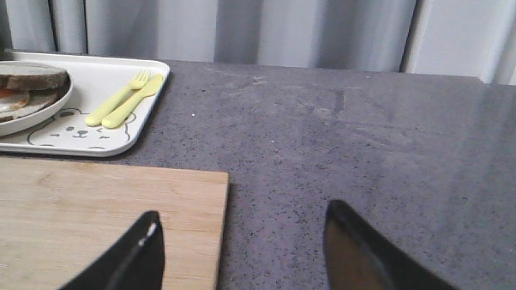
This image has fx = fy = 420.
Quick check: fingertips to the white tray seen at (63, 135), along the approach axis, how far in mm? A rough figure will do. Reply in plain English.
Roughly 363 millimetres ahead of the tips.
My fingers vs the round white plate seen at (8, 127): how far apart, left to right in mm? A rough figure will do. Reply in plain English.
It comes to 266 millimetres left.
With 200 millimetres more along my pointing direction, would I still be short of the round white plate seen at (8, 127)?
Yes
How far to the side of the end effector does the white tray seen at (63, 135) lie in mm? A rough figure will do. Reply in plain English.
Should be 212 millimetres left.
